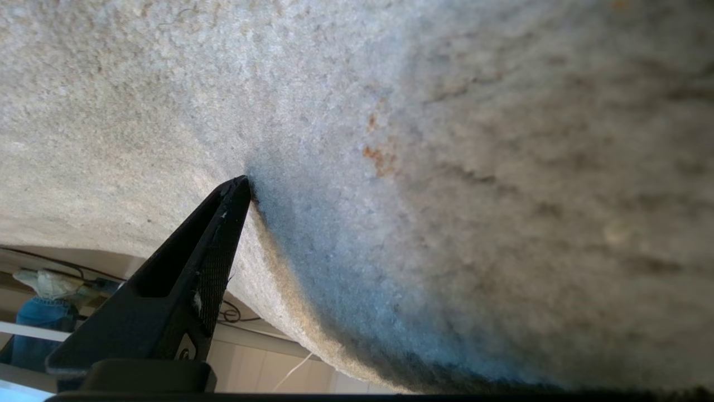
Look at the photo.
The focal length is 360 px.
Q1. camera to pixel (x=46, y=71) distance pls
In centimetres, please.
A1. 13 cm or so.

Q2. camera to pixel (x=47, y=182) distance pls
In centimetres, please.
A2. 25 cm or so.

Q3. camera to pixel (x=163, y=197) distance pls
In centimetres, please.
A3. 22 cm or so.

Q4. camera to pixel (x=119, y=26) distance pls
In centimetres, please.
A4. 11 cm or so.

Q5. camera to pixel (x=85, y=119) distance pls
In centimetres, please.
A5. 16 cm or so.

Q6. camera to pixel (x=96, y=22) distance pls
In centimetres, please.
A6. 10 cm or so.

